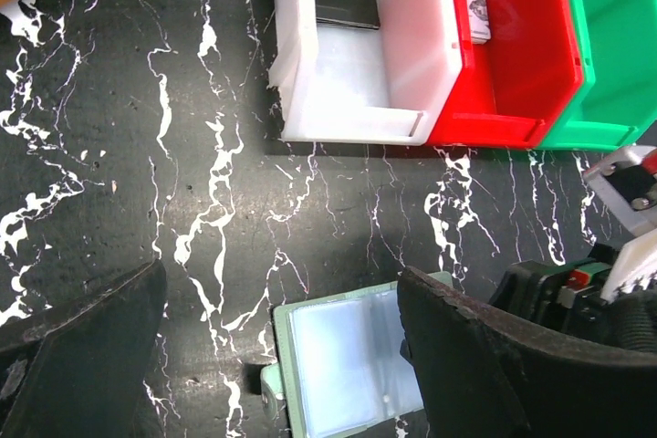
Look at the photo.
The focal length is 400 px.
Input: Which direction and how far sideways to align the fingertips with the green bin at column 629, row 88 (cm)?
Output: Right by 33.8 cm
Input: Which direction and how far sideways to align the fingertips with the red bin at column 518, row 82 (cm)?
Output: Right by 21.7 cm
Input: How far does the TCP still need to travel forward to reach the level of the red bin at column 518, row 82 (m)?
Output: 0.247 m
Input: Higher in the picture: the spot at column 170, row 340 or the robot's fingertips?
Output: The robot's fingertips
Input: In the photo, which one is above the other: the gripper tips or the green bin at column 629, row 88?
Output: The green bin at column 629, row 88
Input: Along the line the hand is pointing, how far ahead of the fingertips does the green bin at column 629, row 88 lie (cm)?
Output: 26.2 cm
